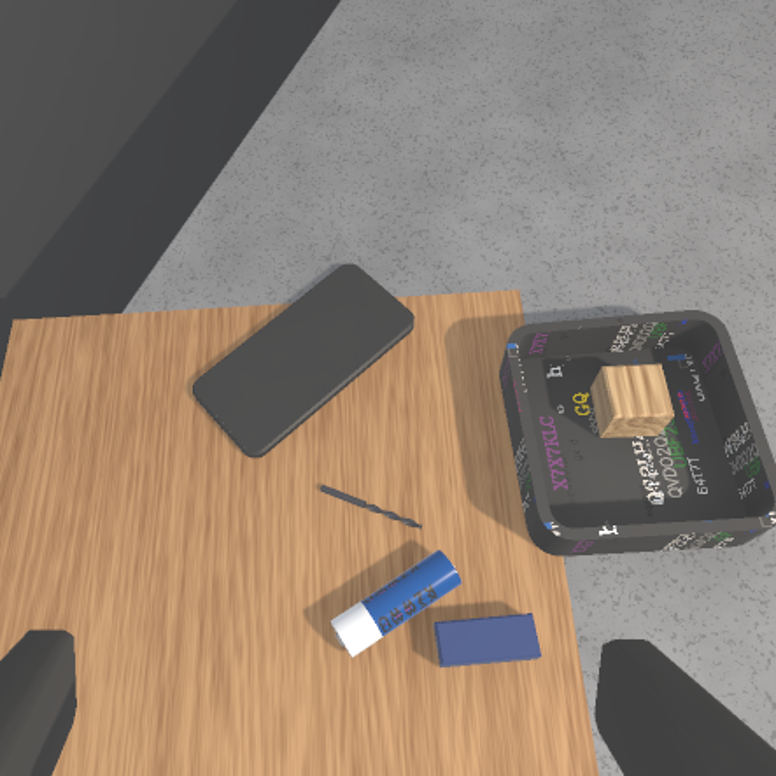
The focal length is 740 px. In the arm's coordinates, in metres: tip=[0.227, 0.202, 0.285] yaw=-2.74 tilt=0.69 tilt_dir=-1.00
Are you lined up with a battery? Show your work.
Battery: pixel (395, 603)
Going straight down, the gripper lands at: (375, 724)
Offset right in the image: about 0.013 m
Offset up in the image: about 0.056 m
Image right, in the arm's axes = (cos(yaw), sin(yaw)) = (cos(-2.74), sin(-2.74)) = (-0.920, -0.391)
Image up, in the arm's axes = (-sin(yaw), cos(yaw)) = (0.391, -0.920)
Move = offset right * image right + offset up * image up = 0.013 * (-0.920, -0.391) + 0.056 * (0.391, -0.920) = (0.010, -0.057) m
Target = tip + move = (0.227, 0.202) + (0.010, -0.057) = (0.237, 0.145) m
Distance to move = sqrt(0.010^2 + (-0.057)^2) = 0.058 m
Lined up (within 0.02 m)? 0.058 >= 0.02, so no
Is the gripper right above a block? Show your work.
Block: pixel (486, 640)
Going straight down, the gripper lands at: (375, 724)
Offset right in the image: about 0.058 m
Offset up in the image: about 0.039 m
Image right, in the arm's axes = (cos(yaw), sin(yaw)) = (cos(-2.74), sin(-2.74)) = (-0.920, -0.391)
Image up, in the arm's axes = (-sin(yaw), cos(yaw)) = (0.391, -0.920)
Move = offset right * image right + offset up * image up = 0.058 * (-0.920, -0.391) + 0.039 * (0.391, -0.920) = (-0.038, -0.059) m
Target = tip + move = (0.227, 0.202) + (-0.038, -0.059) = (0.189, 0.143) m
Distance to move = sqrt((-0.038)^2 + (-0.059)^2) = 0.070 m
Lined up (within 0.02 m)? 0.070 >= 0.02, so no
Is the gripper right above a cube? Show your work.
Cube: pixel (631, 400)
Going straight down, the gripper lands at: (375, 724)
Offset right in the image: about 0.147 m
Offset up in the image: about 0.159 m
Image right, in the arm's axes = (cos(yaw), sin(yaw)) = (cos(-2.74), sin(-2.74)) = (-0.920, -0.391)
Image up, in the arm's axes = (-sin(yaw), cos(yaw)) = (0.391, -0.920)
Move = offset right * image right + offset up * image up = 0.147 * (-0.920, -0.391) + 0.159 * (0.391, -0.920) = (-0.073, -0.204) m
Target = tip + move = (0.227, 0.202) + (-0.073, -0.204) = (0.154, -0.002) m
Distance to move = sqrt((-0.073)^2 + (-0.204)^2) = 0.217 m
Lined up (within 0.02 m)? 0.217 >= 0.02, so no
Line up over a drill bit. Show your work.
Drill bit: pixel (370, 507)
Going straight down, the gripper lands at: (375, 724)
Offset right in the image: about 0.002 m
Offset up in the image: about 0.112 m
Image right, in the arm's axes = (cos(yaw), sin(yaw)) = (cos(-2.74), sin(-2.74)) = (-0.920, -0.391)
Image up, in the arm's axes = (-sin(yaw), cos(yaw)) = (0.391, -0.920)
Move = offset right * image right + offset up * image up = 0.002 * (-0.920, -0.391) + 0.112 * (0.391, -0.920) = (0.042, -0.104) m
Target = tip + move = (0.227, 0.202) + (0.042, -0.104) = (0.269, 0.098) m
Distance to move = sqrt(0.042^2 + (-0.104)^2) = 0.112 m
Lined up before the move (within 0.02 m)? 0.112 >= 0.02, so no
